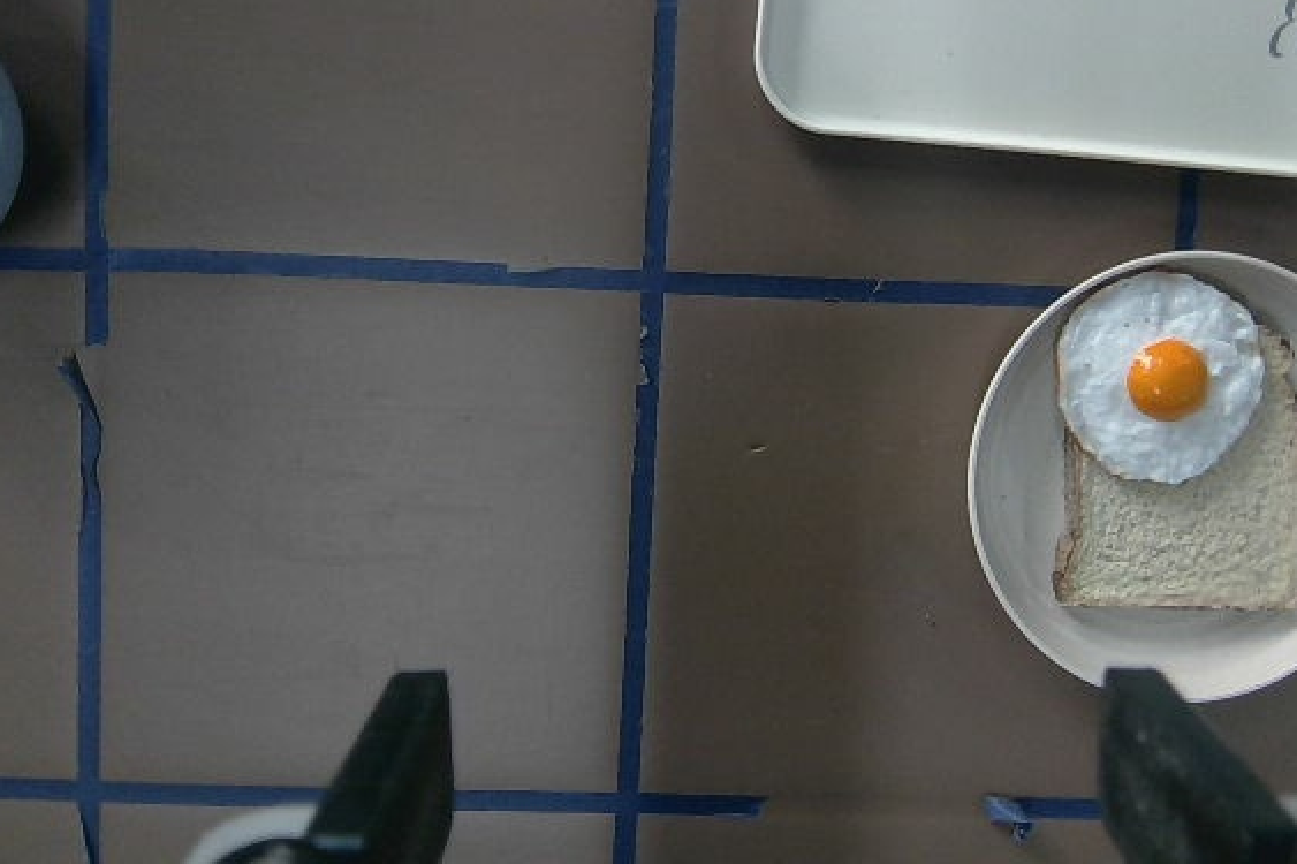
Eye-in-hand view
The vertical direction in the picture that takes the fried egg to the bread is down.
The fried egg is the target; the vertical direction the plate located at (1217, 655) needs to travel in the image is up.
